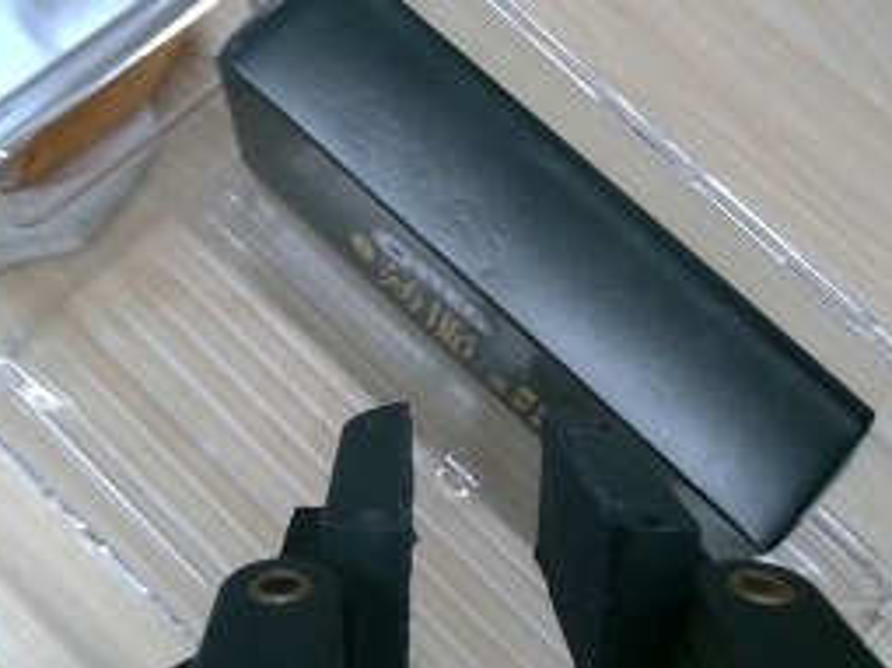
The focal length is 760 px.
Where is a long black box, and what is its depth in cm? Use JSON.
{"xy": [557, 292], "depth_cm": 19.0}
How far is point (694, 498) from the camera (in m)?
0.186
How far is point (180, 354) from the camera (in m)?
0.235
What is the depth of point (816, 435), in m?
0.188
